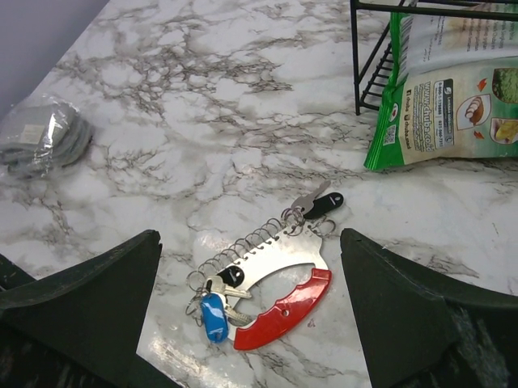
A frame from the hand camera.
Which should a helper touch first if told to work through the objects from left to right in this photo, the blue key at (213, 309) or the green printed packet at (456, 111)?
the blue key

If the image is revealed gradually from the bottom up, which of the green printed packet at (456, 111) or the blue key at (213, 309) appears first?
the blue key

If the two objects switched spots, which would shift left in the camera's view, the green printed packet at (456, 111) or the blue key at (213, 309)?
the green printed packet

